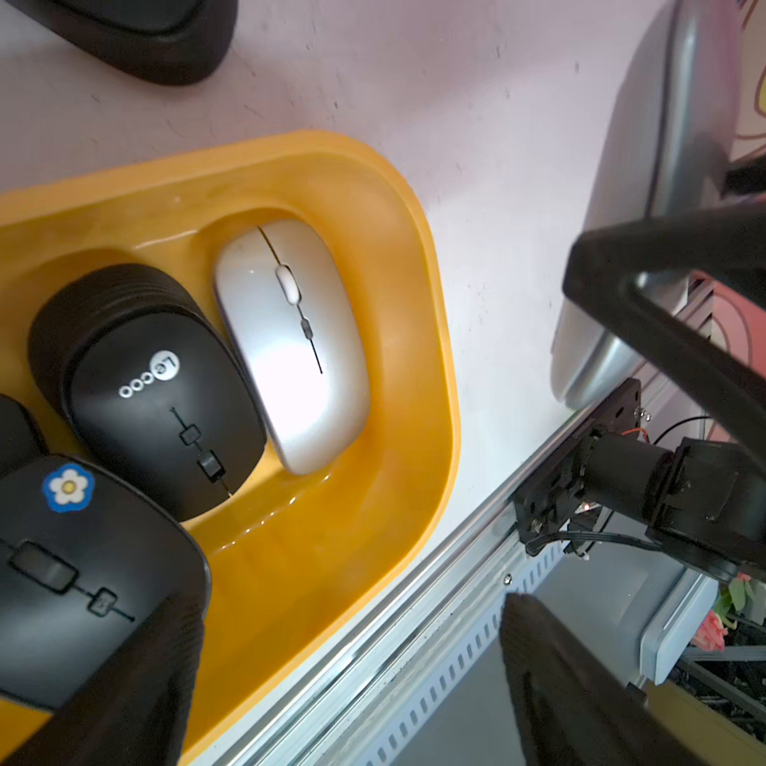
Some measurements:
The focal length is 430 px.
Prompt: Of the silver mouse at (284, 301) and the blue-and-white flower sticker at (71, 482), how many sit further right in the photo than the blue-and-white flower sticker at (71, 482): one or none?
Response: one

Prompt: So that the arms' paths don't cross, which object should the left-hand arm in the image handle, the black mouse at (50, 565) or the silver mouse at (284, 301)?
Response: the black mouse

